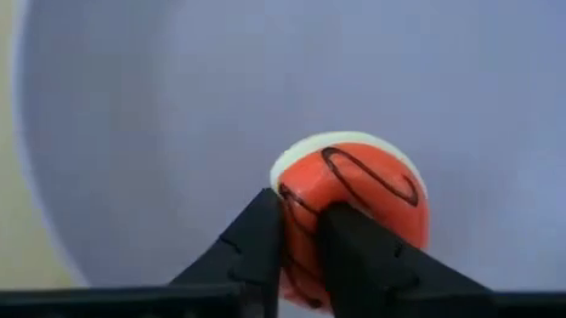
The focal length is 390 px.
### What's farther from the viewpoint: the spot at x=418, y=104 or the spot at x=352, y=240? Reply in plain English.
Probably the spot at x=418, y=104.

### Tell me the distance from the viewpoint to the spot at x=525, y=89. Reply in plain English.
It's 15.3 cm away.

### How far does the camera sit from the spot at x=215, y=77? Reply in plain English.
Roughly 14.4 cm.

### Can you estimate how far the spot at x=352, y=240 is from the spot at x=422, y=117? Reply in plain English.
Straight line: 9.6 cm.

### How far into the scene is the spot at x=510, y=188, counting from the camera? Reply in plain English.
It's roughly 15.6 cm from the lens.

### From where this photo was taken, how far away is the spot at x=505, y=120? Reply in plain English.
Somewhere near 15.6 cm.

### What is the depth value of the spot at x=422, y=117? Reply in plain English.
Depth: 15.9 cm.

